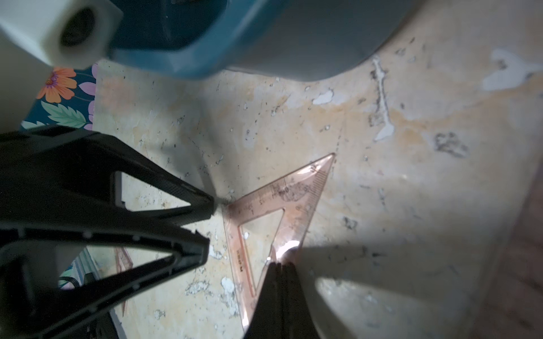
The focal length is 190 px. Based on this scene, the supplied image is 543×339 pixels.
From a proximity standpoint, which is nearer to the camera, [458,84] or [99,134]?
[458,84]

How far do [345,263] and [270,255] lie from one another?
4.2 centimetres

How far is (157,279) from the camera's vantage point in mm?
88

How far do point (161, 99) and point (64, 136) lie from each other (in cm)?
12.6

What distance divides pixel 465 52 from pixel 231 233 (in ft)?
0.453

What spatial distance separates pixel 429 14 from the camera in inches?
2.70

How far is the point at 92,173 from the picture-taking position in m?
0.098

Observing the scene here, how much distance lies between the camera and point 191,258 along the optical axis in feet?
0.296

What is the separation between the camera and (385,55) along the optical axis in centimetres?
7.7

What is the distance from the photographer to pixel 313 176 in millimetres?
94

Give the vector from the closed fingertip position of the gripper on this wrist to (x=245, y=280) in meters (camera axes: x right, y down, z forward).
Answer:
(-0.022, 0.017, 0.024)

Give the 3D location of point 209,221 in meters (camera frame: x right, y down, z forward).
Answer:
(-0.052, 0.040, 0.144)

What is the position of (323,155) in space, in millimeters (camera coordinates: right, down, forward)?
(21, -4, 91)

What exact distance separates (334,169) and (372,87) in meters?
0.036

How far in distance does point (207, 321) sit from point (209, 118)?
0.143 metres

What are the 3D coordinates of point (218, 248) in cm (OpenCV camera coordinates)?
(-4.4, 5.6, 13.7)

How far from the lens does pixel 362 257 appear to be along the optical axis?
0.262 ft

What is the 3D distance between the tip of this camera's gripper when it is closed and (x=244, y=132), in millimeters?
80

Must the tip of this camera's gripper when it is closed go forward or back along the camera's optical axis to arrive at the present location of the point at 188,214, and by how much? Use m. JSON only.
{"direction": "forward", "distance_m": 0.025}

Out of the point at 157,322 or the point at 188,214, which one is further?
the point at 157,322

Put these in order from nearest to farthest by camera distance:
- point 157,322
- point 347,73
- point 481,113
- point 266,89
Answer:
point 481,113, point 347,73, point 266,89, point 157,322

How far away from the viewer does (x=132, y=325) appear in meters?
0.232

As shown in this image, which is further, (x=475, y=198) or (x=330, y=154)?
(x=330, y=154)

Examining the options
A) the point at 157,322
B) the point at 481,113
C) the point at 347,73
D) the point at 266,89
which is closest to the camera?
the point at 481,113

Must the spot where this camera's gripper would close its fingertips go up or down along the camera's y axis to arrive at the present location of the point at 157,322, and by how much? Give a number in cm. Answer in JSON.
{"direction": "down", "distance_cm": 9.6}

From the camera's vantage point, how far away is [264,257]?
11.1 centimetres

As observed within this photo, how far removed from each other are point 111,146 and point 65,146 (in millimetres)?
16
